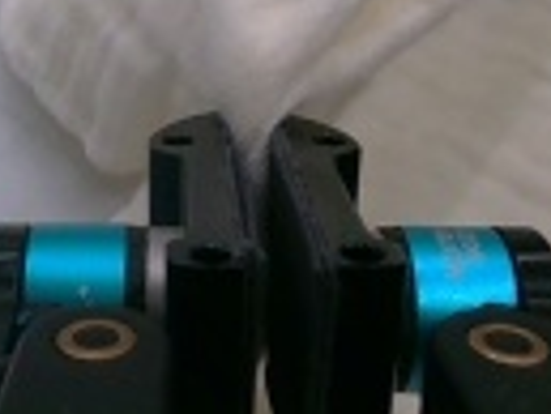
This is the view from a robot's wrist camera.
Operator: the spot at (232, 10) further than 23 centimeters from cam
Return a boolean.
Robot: false
